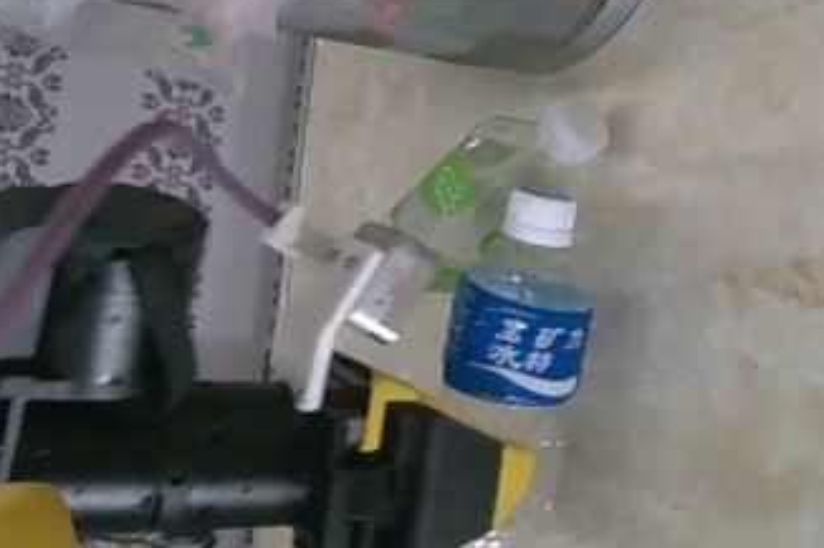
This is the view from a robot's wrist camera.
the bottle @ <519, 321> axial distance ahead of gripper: 28.0 centimetres
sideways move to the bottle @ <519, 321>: Left by 1.5 centimetres
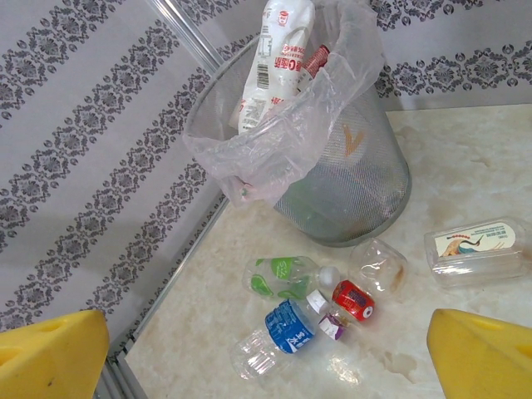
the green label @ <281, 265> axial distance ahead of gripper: 35.1 centimetres
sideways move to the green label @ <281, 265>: Right by 2.5 centimetres
